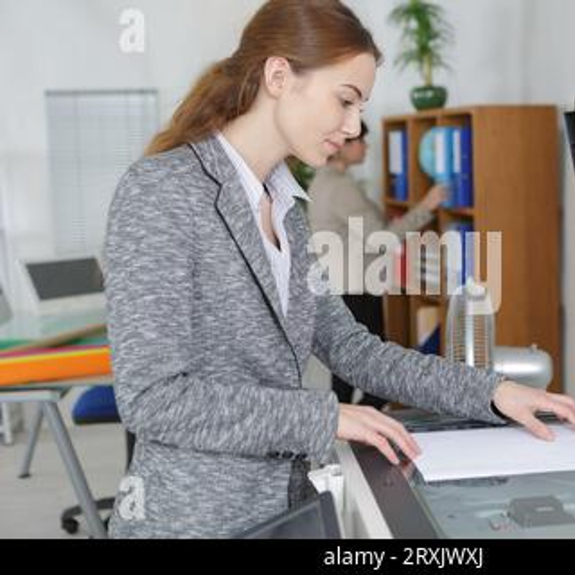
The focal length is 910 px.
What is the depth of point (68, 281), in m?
3.463
